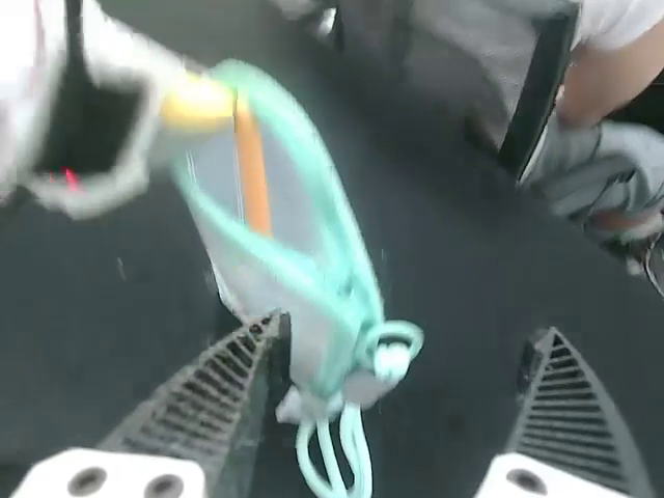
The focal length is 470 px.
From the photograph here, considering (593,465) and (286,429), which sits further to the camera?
(286,429)

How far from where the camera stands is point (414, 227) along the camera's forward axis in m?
0.412

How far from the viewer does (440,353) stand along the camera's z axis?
0.353 metres

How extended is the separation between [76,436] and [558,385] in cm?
28.5

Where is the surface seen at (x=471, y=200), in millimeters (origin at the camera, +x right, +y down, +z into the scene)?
(136, -39, 440)

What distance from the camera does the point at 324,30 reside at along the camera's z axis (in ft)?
1.765

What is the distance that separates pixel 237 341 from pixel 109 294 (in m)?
0.259

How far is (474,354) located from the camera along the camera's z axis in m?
0.357

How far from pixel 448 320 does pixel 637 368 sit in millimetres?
157

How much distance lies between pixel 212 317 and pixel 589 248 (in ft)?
1.113

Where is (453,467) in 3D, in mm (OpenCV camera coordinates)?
(84, 148, 312)

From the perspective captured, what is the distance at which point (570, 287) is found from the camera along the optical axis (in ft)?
1.330

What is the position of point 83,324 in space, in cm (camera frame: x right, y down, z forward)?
(-16.4, 5.5, 32.0)

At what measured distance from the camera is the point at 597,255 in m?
0.429

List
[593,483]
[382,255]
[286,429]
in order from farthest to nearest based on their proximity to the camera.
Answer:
[382,255] > [286,429] > [593,483]

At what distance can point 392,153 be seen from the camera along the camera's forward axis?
0.455 meters

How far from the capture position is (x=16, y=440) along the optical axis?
27.7 cm

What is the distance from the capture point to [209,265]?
36.0cm

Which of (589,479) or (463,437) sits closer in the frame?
(589,479)

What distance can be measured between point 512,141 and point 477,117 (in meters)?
0.044

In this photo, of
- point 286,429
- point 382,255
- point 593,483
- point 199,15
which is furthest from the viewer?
point 199,15

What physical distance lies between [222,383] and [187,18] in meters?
0.511

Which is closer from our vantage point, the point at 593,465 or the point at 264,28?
the point at 593,465
